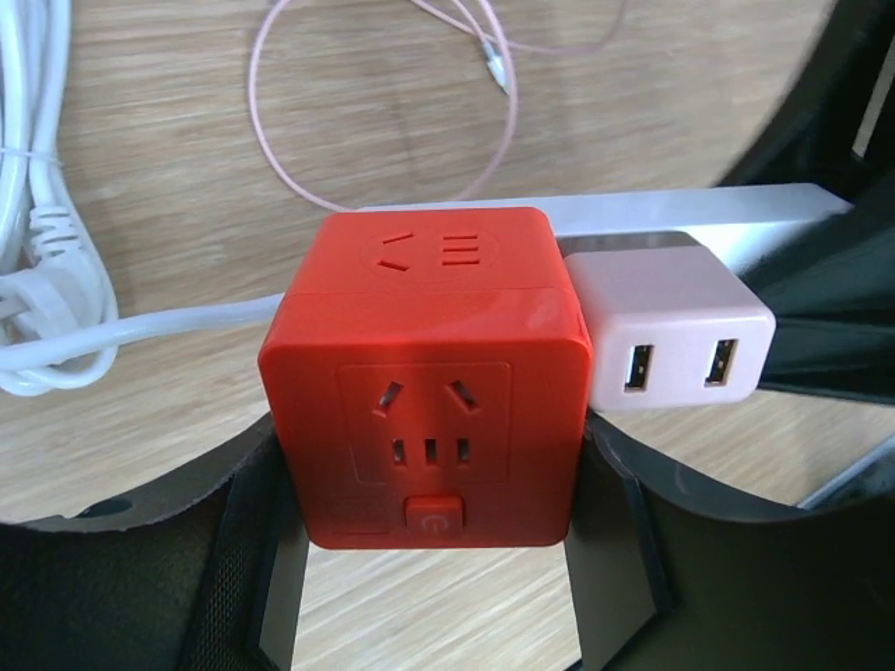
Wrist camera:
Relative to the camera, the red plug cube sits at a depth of 95 millimetres.
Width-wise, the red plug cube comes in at 58 millimetres.
